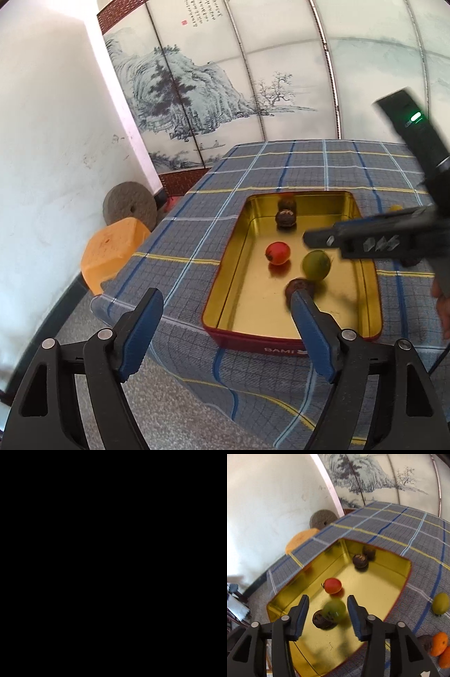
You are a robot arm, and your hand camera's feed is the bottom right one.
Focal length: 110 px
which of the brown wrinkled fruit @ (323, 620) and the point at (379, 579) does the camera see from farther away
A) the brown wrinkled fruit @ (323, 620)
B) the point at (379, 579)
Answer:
B)
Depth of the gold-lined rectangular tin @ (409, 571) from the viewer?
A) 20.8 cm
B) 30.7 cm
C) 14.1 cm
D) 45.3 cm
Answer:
C)
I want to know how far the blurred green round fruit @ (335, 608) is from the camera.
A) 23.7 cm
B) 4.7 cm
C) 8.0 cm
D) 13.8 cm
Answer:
D)
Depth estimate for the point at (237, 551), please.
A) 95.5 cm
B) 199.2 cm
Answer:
A)
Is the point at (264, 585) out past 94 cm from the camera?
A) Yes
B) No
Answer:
A)
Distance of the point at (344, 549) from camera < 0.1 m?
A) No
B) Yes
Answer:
A)
